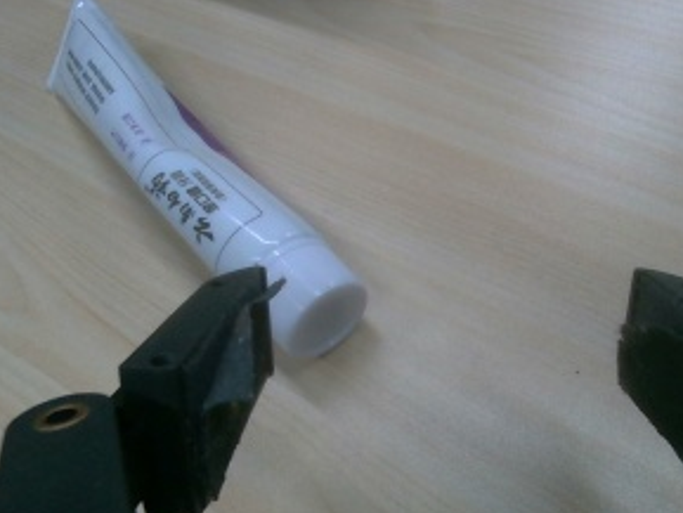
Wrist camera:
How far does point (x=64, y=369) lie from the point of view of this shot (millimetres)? 162mm.
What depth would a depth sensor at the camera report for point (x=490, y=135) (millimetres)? 188mm.
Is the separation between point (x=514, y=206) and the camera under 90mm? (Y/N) N.
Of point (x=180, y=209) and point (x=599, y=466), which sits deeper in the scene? Point (x=180, y=209).
